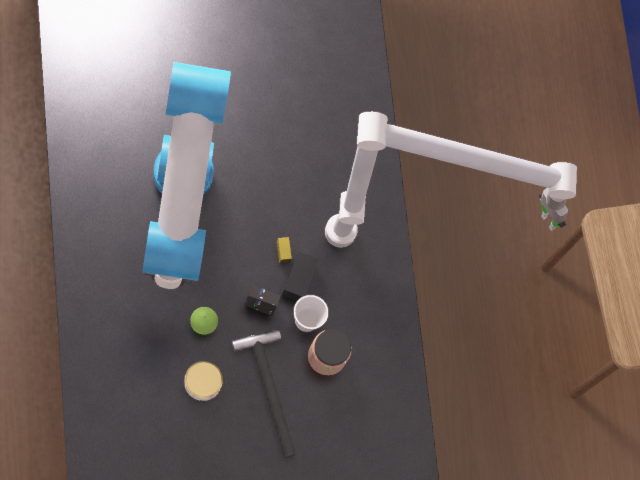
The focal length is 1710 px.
<question>How far off is the can @ (x=203, y=381) from whoever took this picture? Tell me briefly.</question>
<answer>I'd estimate 3.83 m.</answer>
<question>Which is closer: pixel (x=376, y=138), the block @ (x=284, y=250)? Tell me briefly.</question>
<answer>Pixel (x=376, y=138) is nearer.</answer>
<question>depth from camera for pixel (x=395, y=51)
Tell me briefly.</question>
<answer>Around 5.12 m.</answer>
<question>what depth is the cup @ (x=310, y=313) at
Tell me briefly.</question>
<answer>3.95 m.</answer>
<question>Given pixel (x=308, y=297) and pixel (x=632, y=98), return the one farther from the camera. Tell me briefly.</question>
<answer>It's pixel (x=632, y=98).</answer>
